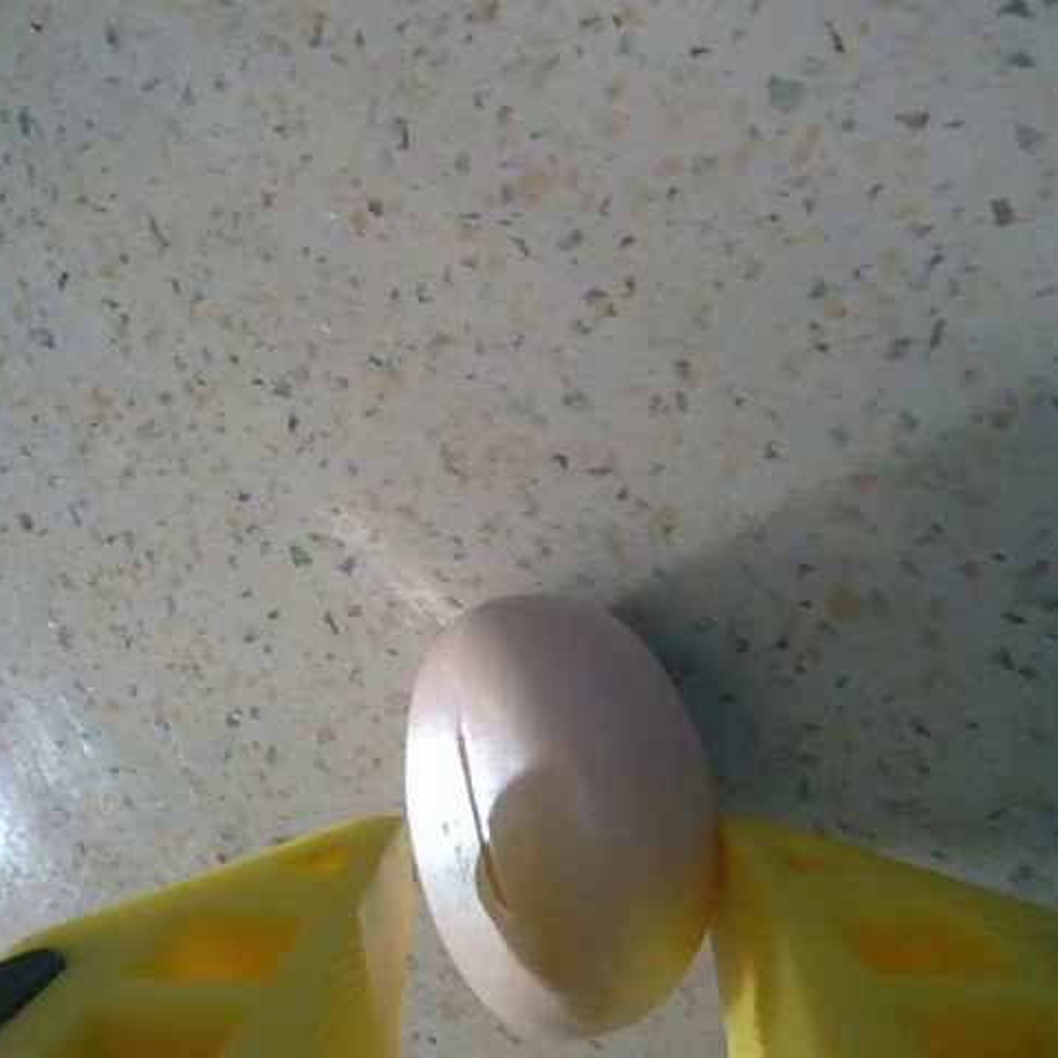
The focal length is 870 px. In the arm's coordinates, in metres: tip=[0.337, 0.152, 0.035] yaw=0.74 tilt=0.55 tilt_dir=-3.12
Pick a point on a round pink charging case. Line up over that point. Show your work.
Round pink charging case: pixel (554, 772)
Going straight down, the gripper lands at: (558, 858)
Offset right in the picture ≈ 0.002 m
Offset up in the picture ≈ 0.011 m
Picture right, in the arm's axes = (cos(yaw), sin(yaw)) = (cos(0.74), sin(0.74)) = (0.738, 0.674)
Picture up, in the arm's axes = (-sin(yaw), cos(yaw)) = (-0.674, 0.738)
Move = offset right × picture right + offset up × picture up = 0.002 × (0.738, 0.674) + 0.011 × (-0.674, 0.738) = (-0.006, 0.009) m
Target = tip + move = (0.337, 0.152) + (-0.006, 0.009) = (0.331, 0.161) m
Distance to move = √((-0.006)² + 0.009²) = 0.011 m
Lined up before moving (within 0.02 m)? 0.011 < 0.02, so yes
